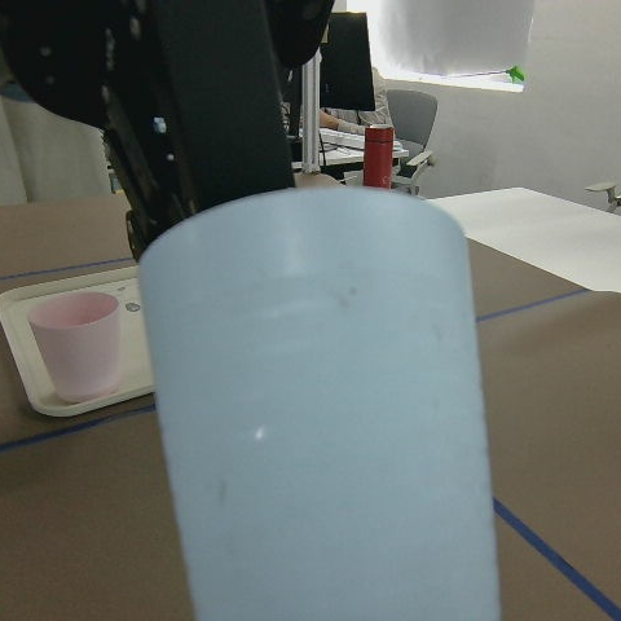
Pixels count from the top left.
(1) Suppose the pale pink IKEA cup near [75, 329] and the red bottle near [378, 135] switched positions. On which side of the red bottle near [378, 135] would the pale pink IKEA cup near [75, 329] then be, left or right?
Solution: Right.
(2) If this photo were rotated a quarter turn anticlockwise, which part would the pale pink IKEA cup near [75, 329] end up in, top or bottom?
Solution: Bottom.
